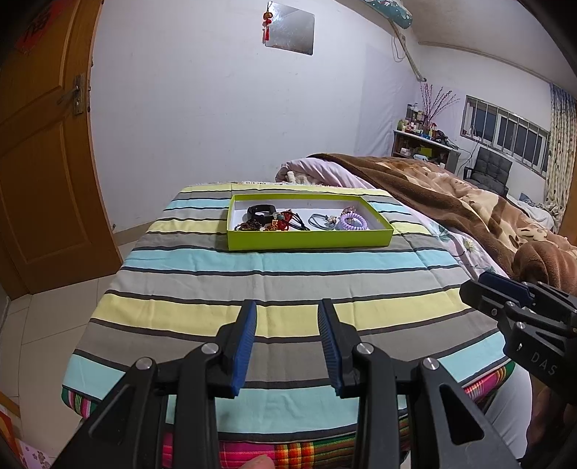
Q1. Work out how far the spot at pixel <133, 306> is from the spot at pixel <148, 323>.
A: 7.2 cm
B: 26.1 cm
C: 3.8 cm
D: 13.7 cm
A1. C

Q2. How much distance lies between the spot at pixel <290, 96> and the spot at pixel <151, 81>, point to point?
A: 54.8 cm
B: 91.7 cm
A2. B

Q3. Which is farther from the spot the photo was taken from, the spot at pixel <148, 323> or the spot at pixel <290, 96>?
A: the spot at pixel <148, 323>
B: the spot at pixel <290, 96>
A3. B

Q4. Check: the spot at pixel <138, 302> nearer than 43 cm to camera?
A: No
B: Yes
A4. B

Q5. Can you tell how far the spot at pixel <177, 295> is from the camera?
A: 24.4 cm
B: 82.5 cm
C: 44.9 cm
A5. A

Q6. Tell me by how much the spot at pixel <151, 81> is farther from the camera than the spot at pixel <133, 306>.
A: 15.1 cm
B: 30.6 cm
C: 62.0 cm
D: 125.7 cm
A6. C

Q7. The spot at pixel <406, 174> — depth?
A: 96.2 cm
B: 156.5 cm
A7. A

